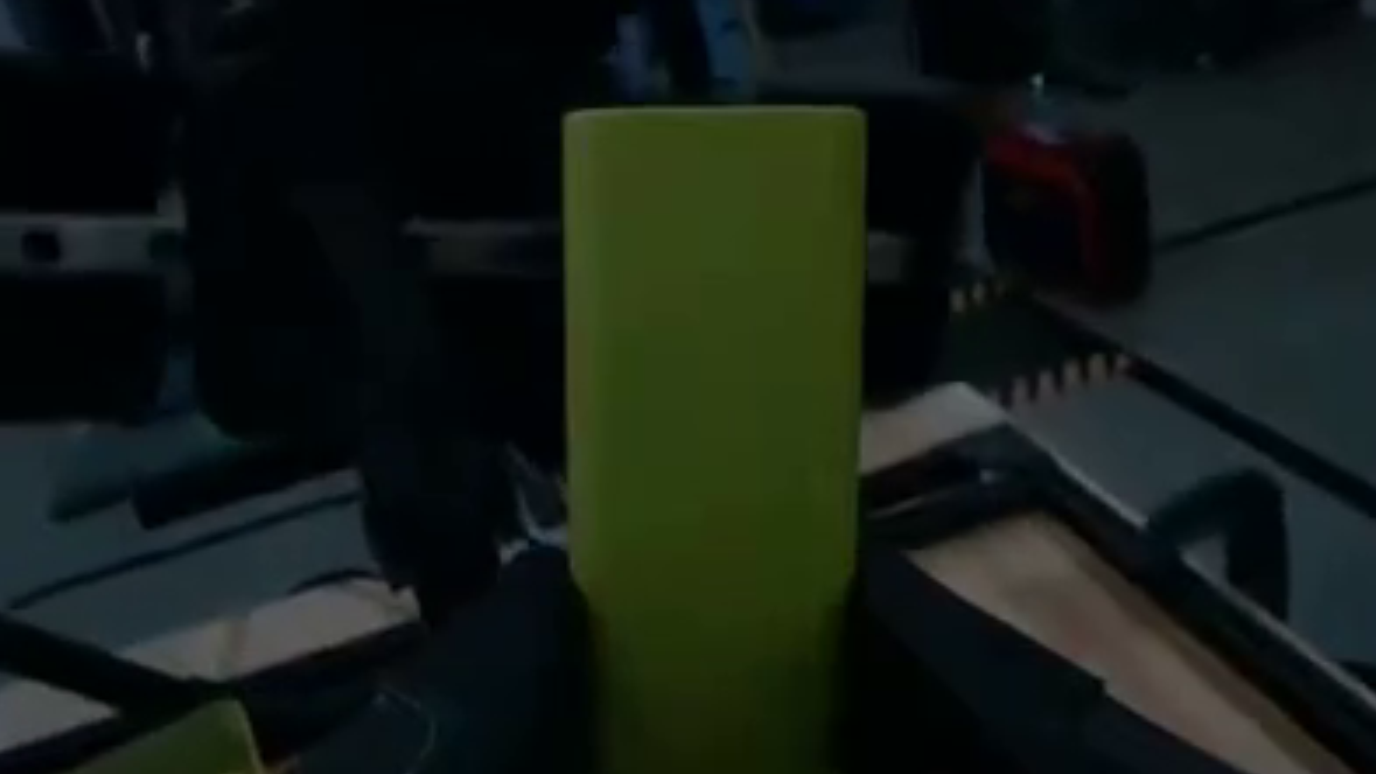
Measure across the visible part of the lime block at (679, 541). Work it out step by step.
Physical size ~ 2.4 cm
Edge pixels: (568, 541), (856, 541)
Size in pixels = 856 - 568 = 288 px
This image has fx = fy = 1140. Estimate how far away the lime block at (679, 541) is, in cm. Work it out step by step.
Depth = focal length * physical size / size in pixels = 1140 * 2.4 / 288 = 9.5 cm
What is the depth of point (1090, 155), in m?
2.838
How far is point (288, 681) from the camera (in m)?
0.719
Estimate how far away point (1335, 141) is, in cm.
347.5
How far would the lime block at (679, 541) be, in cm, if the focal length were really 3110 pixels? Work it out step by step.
Depth = focal length * physical size / size in pixels = 3110 * 2.4 / 288 = 25.9 cm
